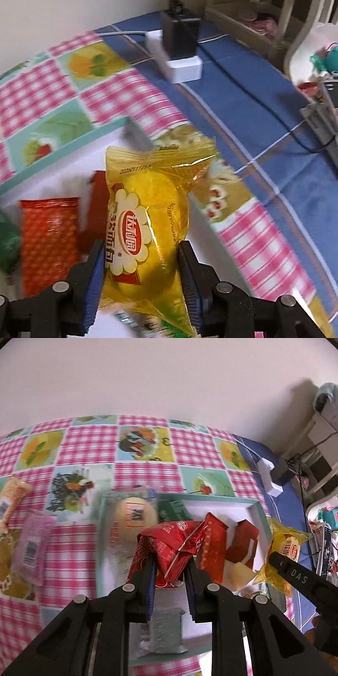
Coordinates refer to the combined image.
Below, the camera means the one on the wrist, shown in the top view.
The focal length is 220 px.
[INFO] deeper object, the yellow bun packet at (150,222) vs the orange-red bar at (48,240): the orange-red bar
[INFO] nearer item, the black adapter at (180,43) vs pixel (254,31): the black adapter at (180,43)
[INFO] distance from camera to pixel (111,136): 0.233 m
